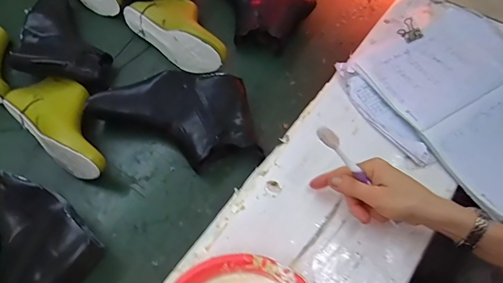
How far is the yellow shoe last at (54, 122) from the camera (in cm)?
58.9
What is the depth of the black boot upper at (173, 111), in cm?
58.8
